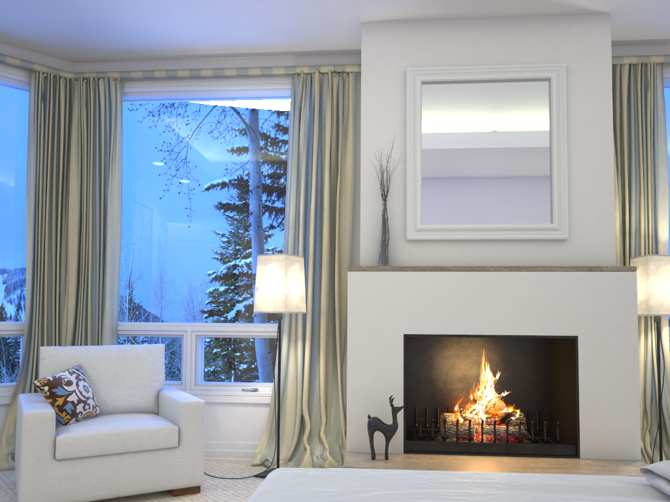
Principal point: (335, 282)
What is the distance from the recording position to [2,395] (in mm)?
3402

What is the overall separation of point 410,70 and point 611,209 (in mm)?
1296

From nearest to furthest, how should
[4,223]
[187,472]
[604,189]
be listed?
1. [187,472]
2. [604,189]
3. [4,223]

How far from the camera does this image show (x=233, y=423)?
3.53 metres

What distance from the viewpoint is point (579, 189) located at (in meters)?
3.06

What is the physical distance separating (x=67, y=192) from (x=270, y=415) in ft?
6.26

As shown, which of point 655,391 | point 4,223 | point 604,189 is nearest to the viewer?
point 604,189

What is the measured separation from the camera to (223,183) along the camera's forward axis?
3.71 m

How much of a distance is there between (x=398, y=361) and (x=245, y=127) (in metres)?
1.82

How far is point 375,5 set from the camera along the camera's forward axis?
3039 millimetres

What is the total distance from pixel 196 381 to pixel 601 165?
2.63 m

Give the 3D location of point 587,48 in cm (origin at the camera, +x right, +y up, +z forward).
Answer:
(135, 125, 310)

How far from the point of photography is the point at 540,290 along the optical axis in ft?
9.67

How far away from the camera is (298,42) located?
3.45 m

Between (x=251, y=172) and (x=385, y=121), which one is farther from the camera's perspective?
(x=251, y=172)

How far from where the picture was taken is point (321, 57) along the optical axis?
143 inches

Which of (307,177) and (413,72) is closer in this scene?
(413,72)

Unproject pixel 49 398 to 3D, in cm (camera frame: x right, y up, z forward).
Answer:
(-133, -54, 270)

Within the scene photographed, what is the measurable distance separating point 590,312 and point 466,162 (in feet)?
3.29

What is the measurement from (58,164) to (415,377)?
259 cm

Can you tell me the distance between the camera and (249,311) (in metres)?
3.64

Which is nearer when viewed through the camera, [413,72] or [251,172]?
[413,72]

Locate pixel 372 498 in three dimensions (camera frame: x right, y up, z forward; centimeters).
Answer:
(7, -42, 113)
